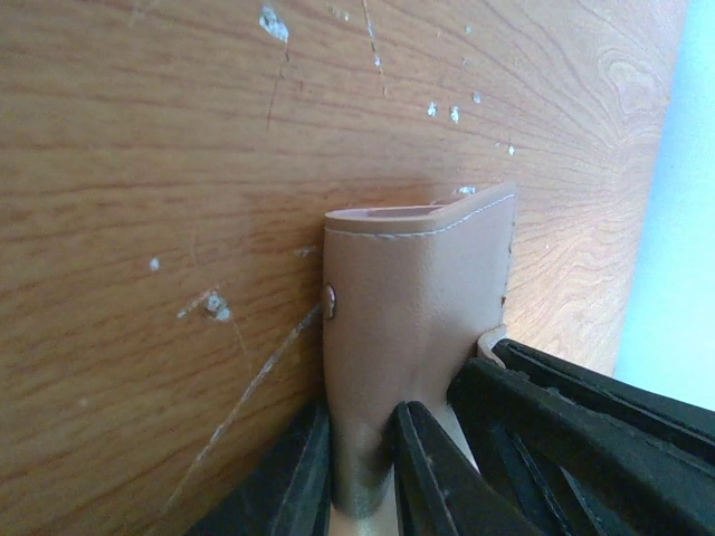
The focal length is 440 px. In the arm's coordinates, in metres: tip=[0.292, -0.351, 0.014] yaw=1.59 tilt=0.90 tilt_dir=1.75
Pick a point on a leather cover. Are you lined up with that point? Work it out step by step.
Leather cover: at (416, 274)
Spot straight below the gripper: (360, 429)
Gap right in the picture ≈ 0.003 m
Gap up in the picture ≈ 0.037 m
Picture right, in the arm's axes = (cos(yaw), sin(yaw)) = (cos(1.59), sin(1.59)) = (-0.019, 1.000)
Picture up, in the arm's axes = (-sin(yaw), cos(yaw)) = (-1.000, -0.019)
Move = gap right × picture right + gap up × picture up = 0.003 × (-0.019, 1.000) + 0.037 × (-1.000, -0.019) = (-0.037, 0.002) m
New position = tip + move = (0.292, -0.351) + (-0.037, 0.002) = (0.255, -0.349) m
Distance to move = √((-0.037)² + 0.002²) = 0.037 m
Lined up (within 0.02 m)? 0.037 ≥ 0.02, so no
